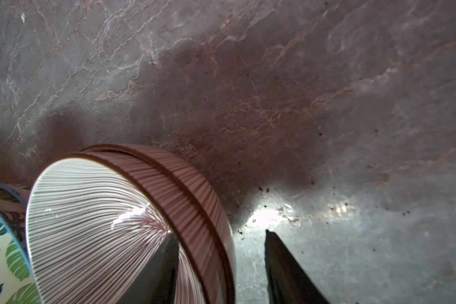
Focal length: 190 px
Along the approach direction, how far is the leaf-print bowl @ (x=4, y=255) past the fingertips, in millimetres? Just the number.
45
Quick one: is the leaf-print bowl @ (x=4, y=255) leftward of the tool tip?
Yes.
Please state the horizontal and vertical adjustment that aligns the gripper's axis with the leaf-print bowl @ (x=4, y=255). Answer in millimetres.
left: 198; down: 80
